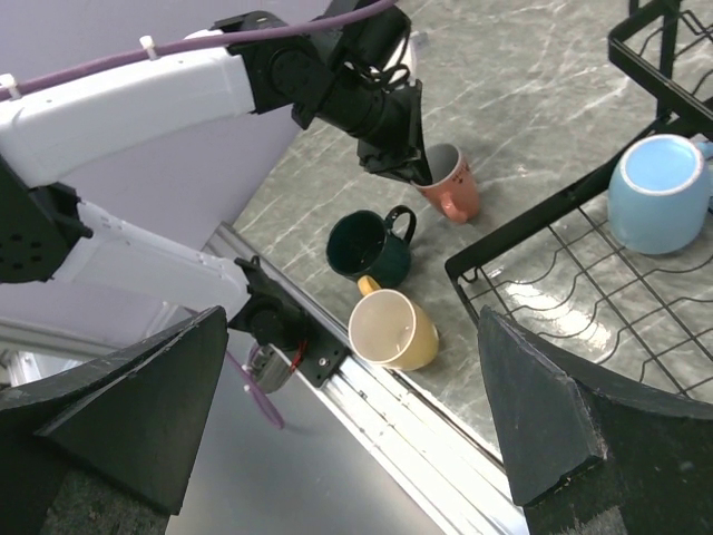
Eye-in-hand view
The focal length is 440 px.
Question: In a horizontally flipped copy of this photo, which side of the light blue cup would the pink mug be on: right or left?
Answer: right

Question: If this photo were flipped vertically, which side of the light blue cup would the pink mug appear on, left or right?
Answer: left

Question: Trimming one side off the image so that the black dish rack near (632,311) stays in, which side goes, the left or right?
Answer: left

Question: If someone blew on the black dish rack near (632,311) from the side facing the middle of the photo, which way would it drift in the image, left or right?
Answer: right

